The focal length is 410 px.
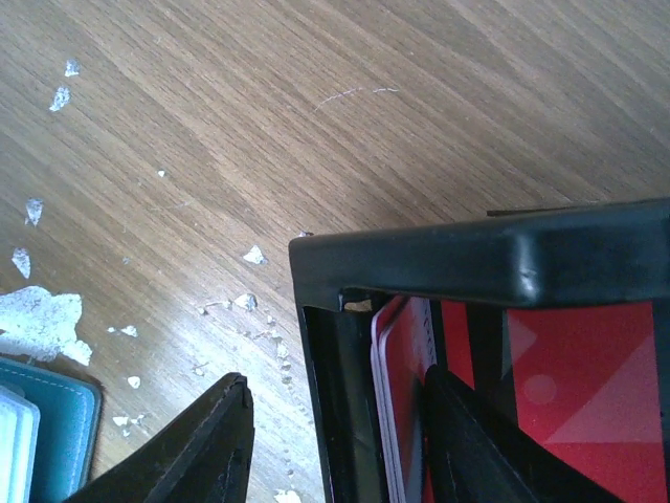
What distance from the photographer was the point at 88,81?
0.132 metres

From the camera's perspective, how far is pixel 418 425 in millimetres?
86

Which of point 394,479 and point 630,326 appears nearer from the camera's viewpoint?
point 394,479

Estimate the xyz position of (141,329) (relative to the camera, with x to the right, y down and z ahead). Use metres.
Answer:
(-0.066, 0.026, 0.138)

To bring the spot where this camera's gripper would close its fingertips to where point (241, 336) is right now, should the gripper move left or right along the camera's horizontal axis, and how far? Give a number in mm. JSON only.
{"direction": "left", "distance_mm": 31}

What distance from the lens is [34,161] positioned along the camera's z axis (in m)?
0.139

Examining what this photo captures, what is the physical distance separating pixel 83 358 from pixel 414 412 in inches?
4.77

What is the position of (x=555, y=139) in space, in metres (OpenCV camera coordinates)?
(0.060, -0.031, 0.111)

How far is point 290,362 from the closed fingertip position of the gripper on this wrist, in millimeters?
38

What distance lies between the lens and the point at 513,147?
0.113 metres

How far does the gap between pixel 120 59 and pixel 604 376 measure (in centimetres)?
17.1

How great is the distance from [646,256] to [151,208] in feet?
0.428

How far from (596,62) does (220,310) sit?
0.424 ft

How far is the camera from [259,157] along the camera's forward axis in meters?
0.125

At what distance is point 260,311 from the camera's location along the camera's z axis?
0.130 meters

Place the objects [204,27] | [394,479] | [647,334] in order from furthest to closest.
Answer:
[204,27]
[647,334]
[394,479]

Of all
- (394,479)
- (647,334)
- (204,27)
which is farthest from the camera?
(204,27)

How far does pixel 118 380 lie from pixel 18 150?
3.42 inches

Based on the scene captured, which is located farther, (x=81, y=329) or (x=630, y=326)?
(x=81, y=329)

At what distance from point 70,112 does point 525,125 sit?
14.3 cm

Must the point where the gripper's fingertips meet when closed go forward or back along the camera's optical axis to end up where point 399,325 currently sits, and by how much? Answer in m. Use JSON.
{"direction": "back", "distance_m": 0.018}

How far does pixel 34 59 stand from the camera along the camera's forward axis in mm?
135

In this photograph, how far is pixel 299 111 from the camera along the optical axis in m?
0.122

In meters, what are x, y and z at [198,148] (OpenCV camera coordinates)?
(-0.043, -0.033, 0.128)

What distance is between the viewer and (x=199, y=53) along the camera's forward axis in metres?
0.125

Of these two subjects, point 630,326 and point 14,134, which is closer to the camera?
point 630,326

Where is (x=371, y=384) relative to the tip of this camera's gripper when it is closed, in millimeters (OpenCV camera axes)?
(6, -9, -21)
